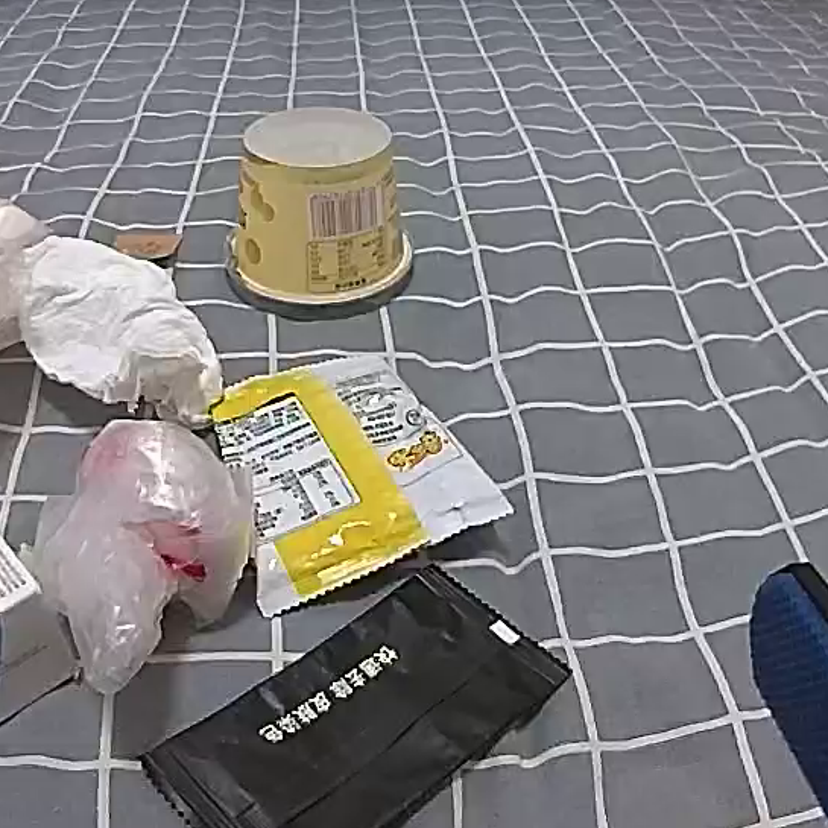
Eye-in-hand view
Prompt: Would a depth camera at this viewpoint give the yellow cup a greater depth reading than the black pouch?
Response: Yes.

Prompt: In pixel coordinates where y counts downward from the top row, which of the yellow cup or the black pouch has the larger y value?
Response: The black pouch.

Prompt: If an ultrasonic sensor beside the lens pinged both, which echo would return first: the black pouch or the yellow cup?
Response: The black pouch.

